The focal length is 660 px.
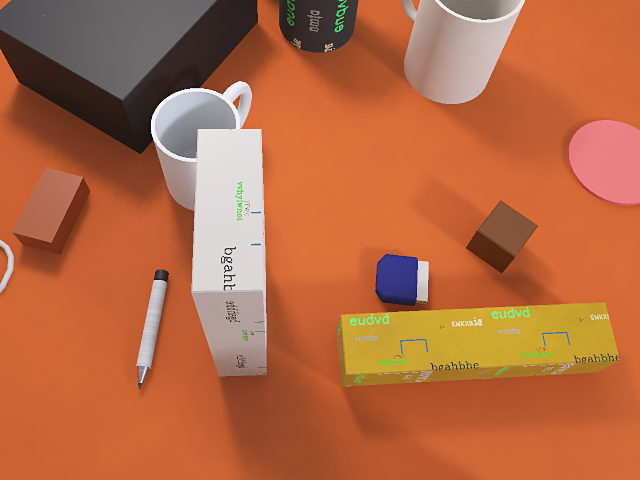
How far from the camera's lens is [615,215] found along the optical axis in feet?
1.907

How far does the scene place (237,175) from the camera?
0.364m

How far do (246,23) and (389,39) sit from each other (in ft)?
0.460

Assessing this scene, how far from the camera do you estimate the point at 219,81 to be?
61.6 cm

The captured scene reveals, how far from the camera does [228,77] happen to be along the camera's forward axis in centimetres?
61.8

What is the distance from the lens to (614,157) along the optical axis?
0.602 meters

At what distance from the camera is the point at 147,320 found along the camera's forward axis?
0.505 meters

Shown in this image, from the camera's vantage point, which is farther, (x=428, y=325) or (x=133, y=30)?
(x=133, y=30)

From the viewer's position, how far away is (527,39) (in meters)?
0.661

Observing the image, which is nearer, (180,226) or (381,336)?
(381,336)

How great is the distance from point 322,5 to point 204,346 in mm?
308

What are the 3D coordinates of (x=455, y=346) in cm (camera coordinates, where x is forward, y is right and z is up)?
(48.2, 9.9, -7.8)

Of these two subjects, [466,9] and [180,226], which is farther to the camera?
[466,9]

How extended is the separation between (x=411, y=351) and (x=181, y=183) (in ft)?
0.718

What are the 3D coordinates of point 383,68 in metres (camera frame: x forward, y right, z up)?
(0.634, 0.061, 0.165)

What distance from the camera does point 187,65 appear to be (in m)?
0.568

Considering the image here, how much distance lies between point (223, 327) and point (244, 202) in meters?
0.080

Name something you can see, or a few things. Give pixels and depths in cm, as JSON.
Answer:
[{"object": "pen", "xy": [151, 324], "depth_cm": 50.3}, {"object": "box", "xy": [474, 343], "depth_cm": 48.4}]
